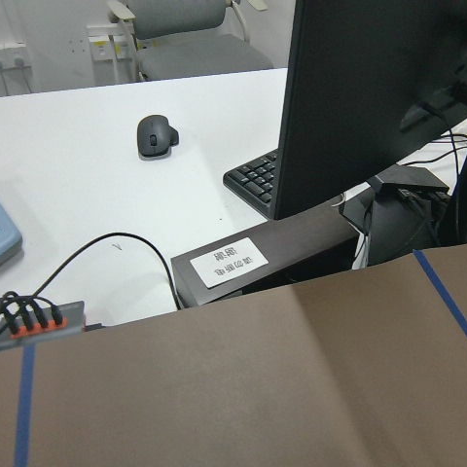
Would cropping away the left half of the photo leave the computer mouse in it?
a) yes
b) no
b)

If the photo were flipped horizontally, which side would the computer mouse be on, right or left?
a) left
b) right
b)

